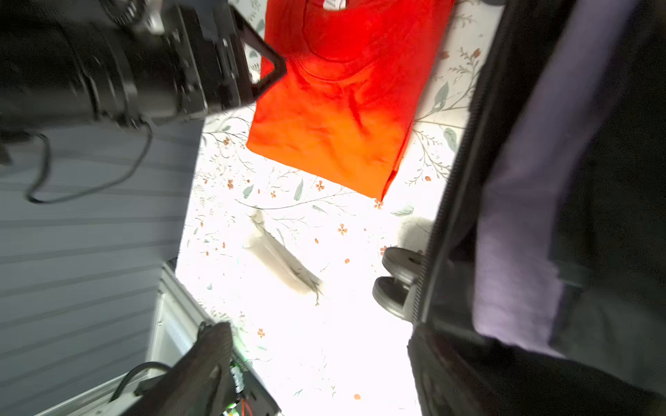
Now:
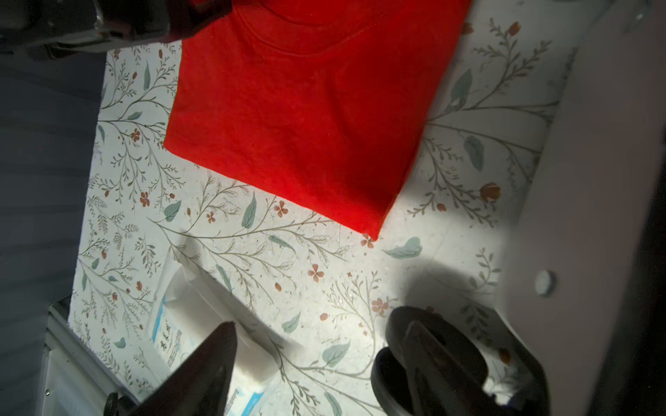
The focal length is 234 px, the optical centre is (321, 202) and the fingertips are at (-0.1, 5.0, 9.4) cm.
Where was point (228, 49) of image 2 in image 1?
[288, 80]
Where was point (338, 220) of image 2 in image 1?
[357, 191]
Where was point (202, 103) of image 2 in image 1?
[271, 117]
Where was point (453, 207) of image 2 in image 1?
[436, 178]
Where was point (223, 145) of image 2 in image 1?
[283, 143]
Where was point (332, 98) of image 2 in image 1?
[353, 108]
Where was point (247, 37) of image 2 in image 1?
[300, 72]
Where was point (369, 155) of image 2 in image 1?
[377, 144]
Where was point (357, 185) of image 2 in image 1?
[369, 165]
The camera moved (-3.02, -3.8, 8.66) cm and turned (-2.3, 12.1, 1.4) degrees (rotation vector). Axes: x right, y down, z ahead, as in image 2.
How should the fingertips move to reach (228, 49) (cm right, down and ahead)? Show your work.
Match in image 1: (288, 80)
Lens distortion: small, but non-square pixels can throw off triangulation
Estimated depth ≈ 20.8 cm
Right of the camera ≈ -8.2 cm
Down from the camera ≈ -12.9 cm
Offset = (right, down, depth) - fingertips = (-8.2, -12.9, 20.8) - (-0.1, 5.0, 9.4) = (-8.1, -17.9, 11.4) cm
Between the fingers? no
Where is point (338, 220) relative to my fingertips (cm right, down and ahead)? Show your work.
Match in image 1: (357, 191)
Lens distortion: small
Corrected for the turn = (357, 191) rotated by (2.3, -12.1, -1.4) degrees = (307, 181)
Shift in y = 181 - 220 = -39 px
Pixels from centre = 181 - 202 = -21 px
Depth = (focal length × move down - pixels from centre × move ahead) / shift = (234 × (-3.8) - (-21) × 8.66) / (-39) = (-889.2 - (-181.86)) / (-39) = -707.34 / (-39) = 18.1 cm
Right of the camera = (x - centre x) × depth / focal length = (338 - 321) × 18.1 / 234 = 1.3 cm
Down from the camera = (y - centre y) × depth / focal length = (220 - 202) × 18.1 / 234 = 1.4 cm
Offset = (right, down, depth) - fingertips = (1.3, 1.4, 18.1) - (-0.1, 5.0, 9.4) = (1.4, -3.6, 8.7) cm
Between the fingers? no
